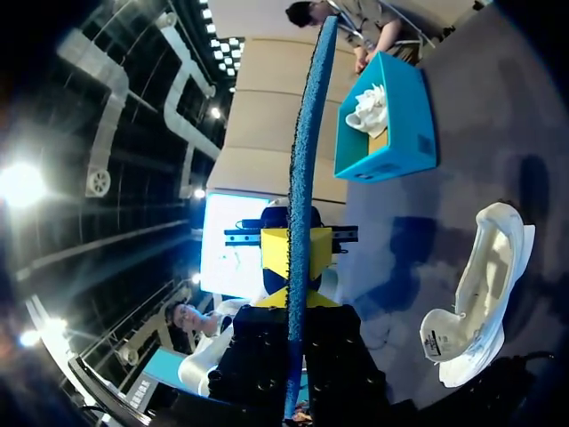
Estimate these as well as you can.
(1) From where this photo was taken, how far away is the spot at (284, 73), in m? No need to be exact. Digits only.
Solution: 1.89
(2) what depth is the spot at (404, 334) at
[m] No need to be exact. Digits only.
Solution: 0.34
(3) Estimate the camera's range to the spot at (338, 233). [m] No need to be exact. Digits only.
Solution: 0.18
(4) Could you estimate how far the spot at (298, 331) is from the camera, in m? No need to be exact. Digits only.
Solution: 0.06
